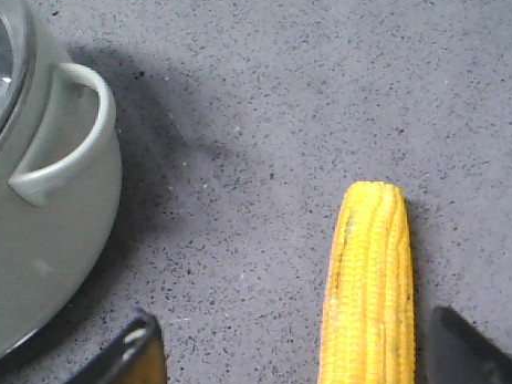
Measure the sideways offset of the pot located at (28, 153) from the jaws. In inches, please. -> Looks like 4.8 in to the left.
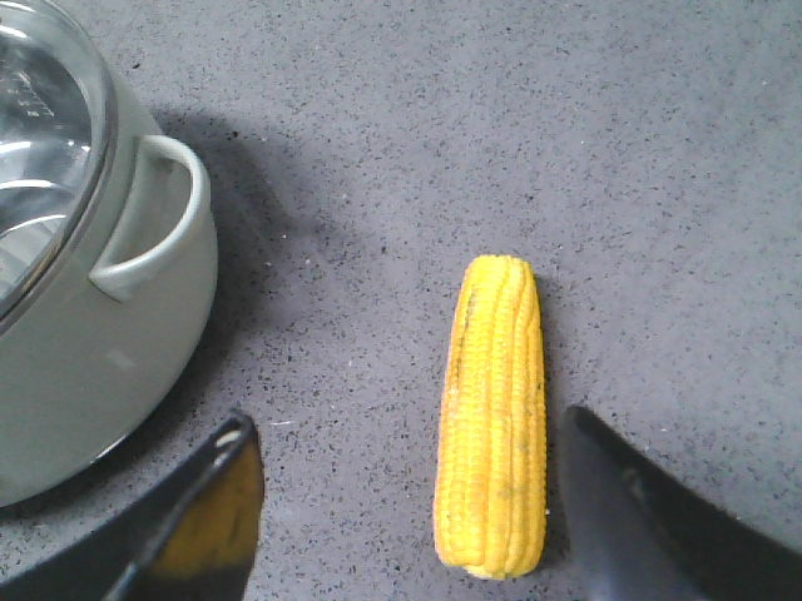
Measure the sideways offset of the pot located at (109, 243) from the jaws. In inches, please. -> Looks like 4.7 in to the left.
